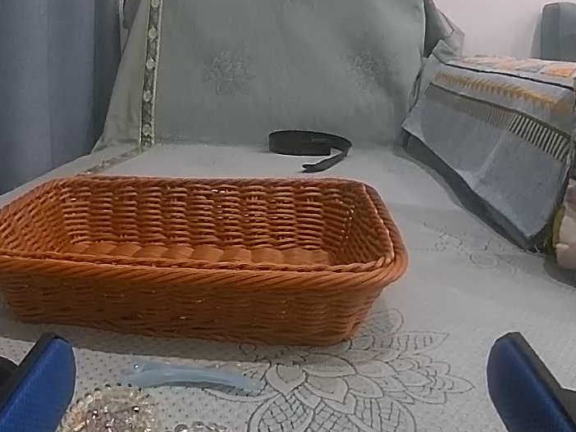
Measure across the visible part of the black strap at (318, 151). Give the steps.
True size ≈ 17.6 cm
Endpoints: (271, 151), (348, 151)
Size in the image = 348 - 271 = 77 px
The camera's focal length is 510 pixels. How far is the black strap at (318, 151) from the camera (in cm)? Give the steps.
Distance = focal length * true size / size in the image = 510 * 17.6 / 77 = 116.6 cm
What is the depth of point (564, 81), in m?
0.584
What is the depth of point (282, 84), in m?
1.202
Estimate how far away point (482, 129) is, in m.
0.766
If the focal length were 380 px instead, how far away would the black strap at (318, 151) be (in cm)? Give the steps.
Distance = focal length * true size / size in the image = 380 * 17.6 / 77 = 86.9 cm
